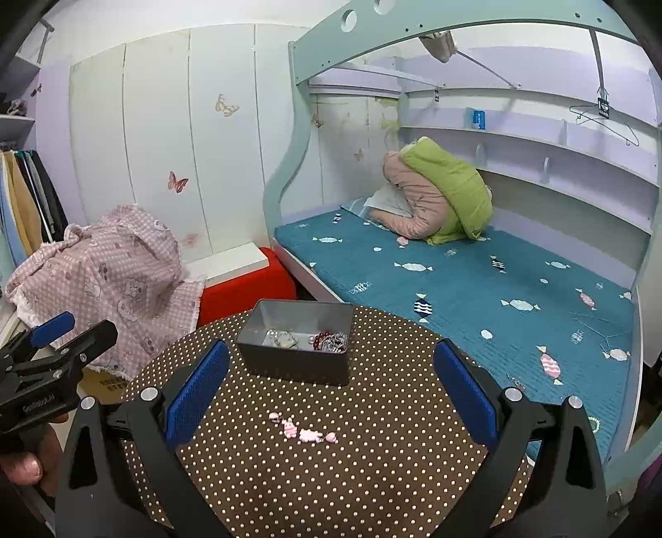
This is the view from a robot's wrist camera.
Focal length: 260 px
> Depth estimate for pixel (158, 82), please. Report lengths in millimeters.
Roughly 863 mm from the viewpoint.
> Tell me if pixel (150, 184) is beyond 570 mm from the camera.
yes
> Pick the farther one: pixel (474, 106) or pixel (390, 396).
Pixel (474, 106) is farther.
